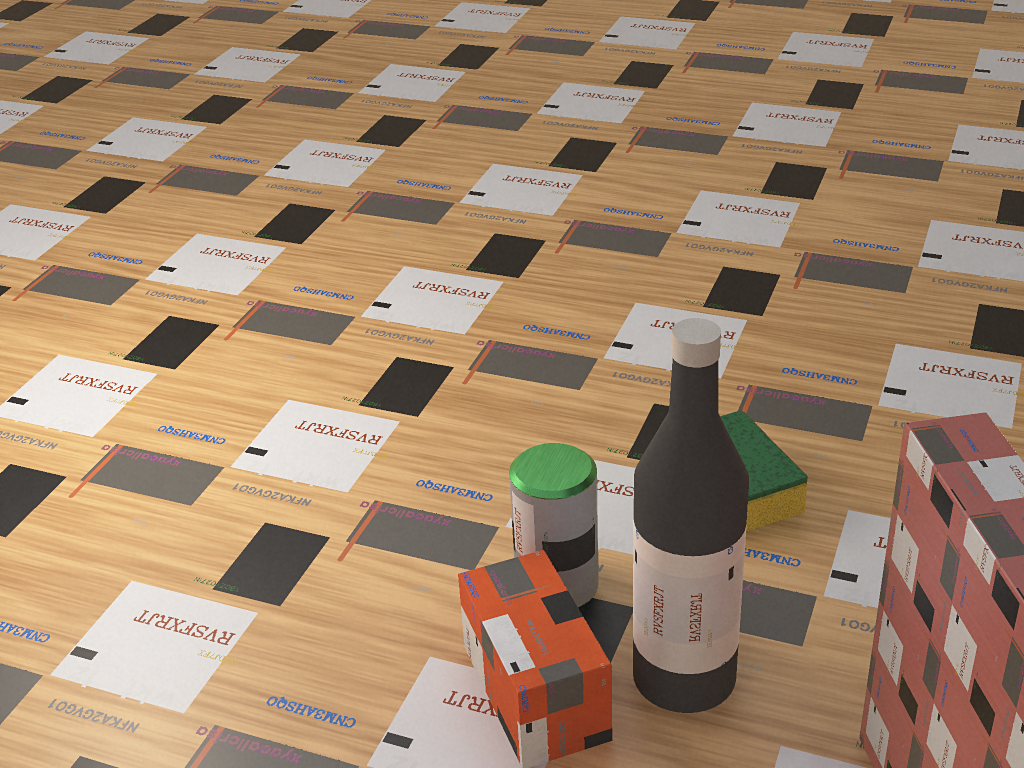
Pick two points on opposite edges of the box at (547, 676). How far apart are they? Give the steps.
Real size ≈ 14.7 cm
Edges: (494, 563), (582, 749)
Size in the image = √((582 - 494)² + (749 - 563)²) = 206 px
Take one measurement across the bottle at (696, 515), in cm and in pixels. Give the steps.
Real size ≈ 7.3 cm
Edges: (634, 514), (746, 516)
Size in the image = √((746 - 634)² + (516 - 514)²) = 112 px
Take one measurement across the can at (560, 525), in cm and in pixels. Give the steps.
Real size ≈ 6.4 cm
Edges: (512, 527), (597, 524)
Size in the image = √((597 - 512)² + (527 - 524)²) = 85 px
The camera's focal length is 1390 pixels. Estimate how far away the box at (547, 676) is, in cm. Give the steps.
Distance from the camera = focal length · real size / size in the image = 1390 · 14.7 / 206 = 99.2 cm
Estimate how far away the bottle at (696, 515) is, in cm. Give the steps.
Distance from the camera = focal length · real size / size in the image = 1390 · 7.3 / 112 = 90.6 cm
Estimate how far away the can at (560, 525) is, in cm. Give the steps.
Distance from the camera = focal length · real size / size in the image = 1390 · 6.4 / 85 = 104.7 cm
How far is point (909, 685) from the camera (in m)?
0.861
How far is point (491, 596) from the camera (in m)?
0.995
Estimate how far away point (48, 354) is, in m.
1.430
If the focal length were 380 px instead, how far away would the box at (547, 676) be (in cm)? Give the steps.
Distance from the camera = focal length · real size / size in the image = 380 · 14.7 / 206 = 27.1 cm
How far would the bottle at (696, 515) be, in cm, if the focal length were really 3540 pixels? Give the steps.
Distance from the camera = focal length · real size / size in the image = 3540 · 7.3 / 112 = 230.7 cm
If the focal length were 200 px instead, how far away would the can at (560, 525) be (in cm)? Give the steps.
Distance from the camera = focal length · real size / size in the image = 200 · 6.4 / 85 = 15.1 cm
